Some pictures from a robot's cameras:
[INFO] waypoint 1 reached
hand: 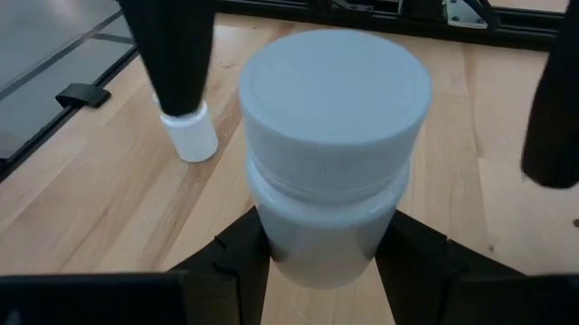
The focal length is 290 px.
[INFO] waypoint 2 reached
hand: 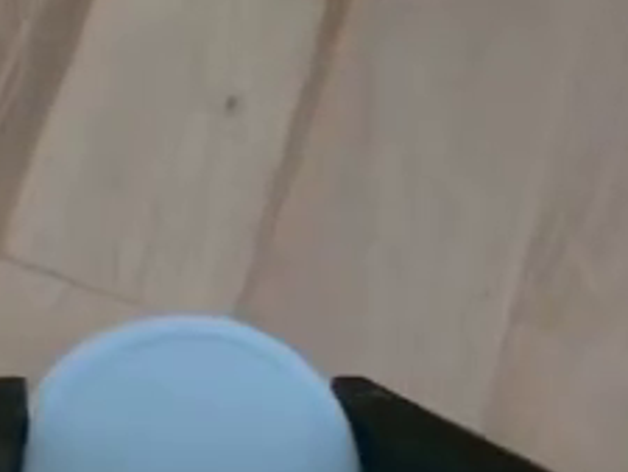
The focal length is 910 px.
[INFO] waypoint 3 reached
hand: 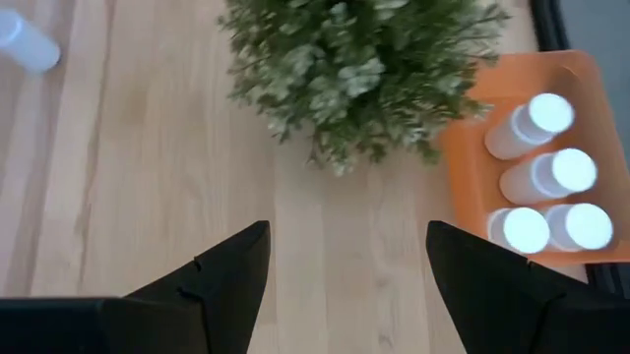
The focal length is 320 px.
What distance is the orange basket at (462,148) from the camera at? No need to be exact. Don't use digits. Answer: Twelve inches.
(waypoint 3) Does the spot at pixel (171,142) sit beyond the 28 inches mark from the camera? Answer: No.
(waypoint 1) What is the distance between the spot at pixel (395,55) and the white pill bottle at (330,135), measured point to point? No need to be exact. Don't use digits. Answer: One inch.
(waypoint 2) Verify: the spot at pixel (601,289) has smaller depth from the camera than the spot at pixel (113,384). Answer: No.
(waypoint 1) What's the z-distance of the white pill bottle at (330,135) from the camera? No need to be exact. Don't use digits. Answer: Two inches.
